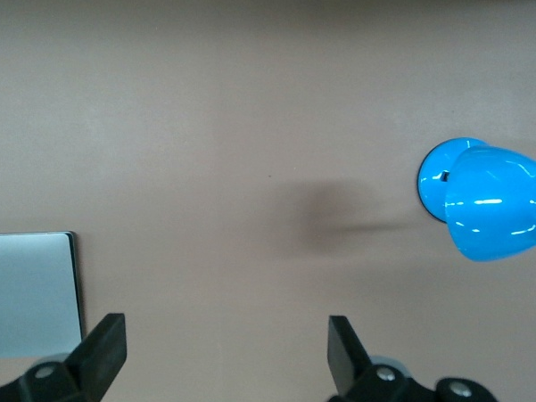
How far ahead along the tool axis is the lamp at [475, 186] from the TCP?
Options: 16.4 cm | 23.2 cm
16.4 cm
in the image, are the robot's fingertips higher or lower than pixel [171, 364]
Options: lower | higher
higher
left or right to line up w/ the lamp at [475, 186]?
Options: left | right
right
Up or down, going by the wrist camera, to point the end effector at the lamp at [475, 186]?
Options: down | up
up
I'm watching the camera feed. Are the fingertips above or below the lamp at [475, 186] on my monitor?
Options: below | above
below
